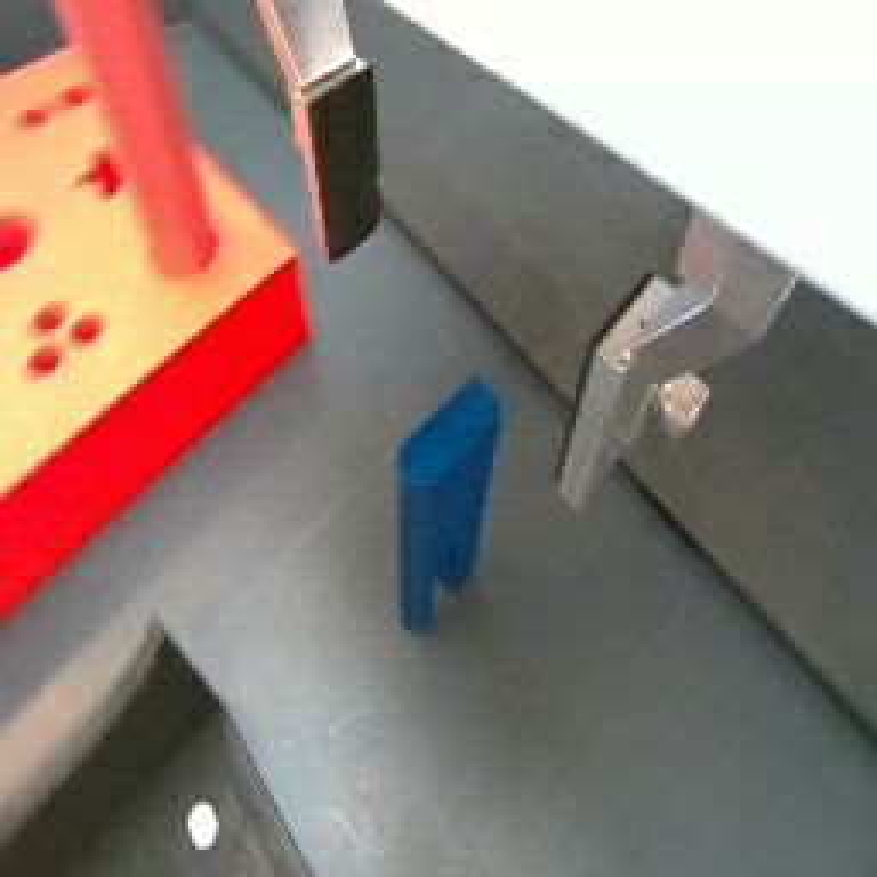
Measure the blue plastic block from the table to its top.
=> approx. 100mm
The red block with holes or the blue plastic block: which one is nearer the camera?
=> the blue plastic block
